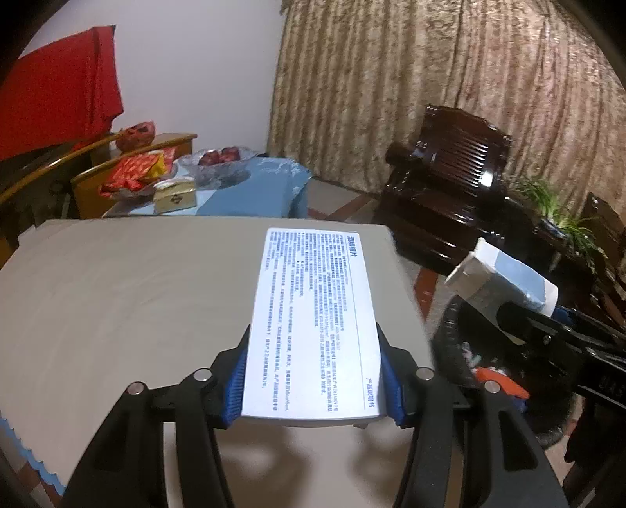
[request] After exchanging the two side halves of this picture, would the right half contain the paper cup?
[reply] No.
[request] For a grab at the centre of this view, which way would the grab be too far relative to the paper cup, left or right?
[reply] Left.
